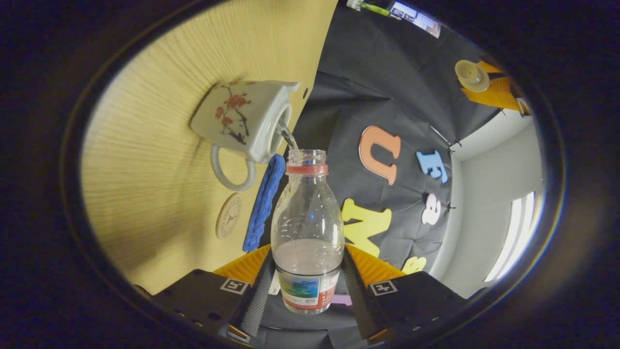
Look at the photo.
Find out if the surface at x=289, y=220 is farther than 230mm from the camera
Nope

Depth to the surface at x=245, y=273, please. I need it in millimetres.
80mm

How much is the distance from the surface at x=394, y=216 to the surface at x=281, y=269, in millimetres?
843mm

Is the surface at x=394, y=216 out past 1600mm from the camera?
Nope

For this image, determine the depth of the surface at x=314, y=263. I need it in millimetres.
97mm

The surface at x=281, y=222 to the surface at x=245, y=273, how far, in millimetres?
51mm

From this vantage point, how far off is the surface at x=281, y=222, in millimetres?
106mm

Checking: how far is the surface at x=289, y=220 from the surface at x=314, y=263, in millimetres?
41mm

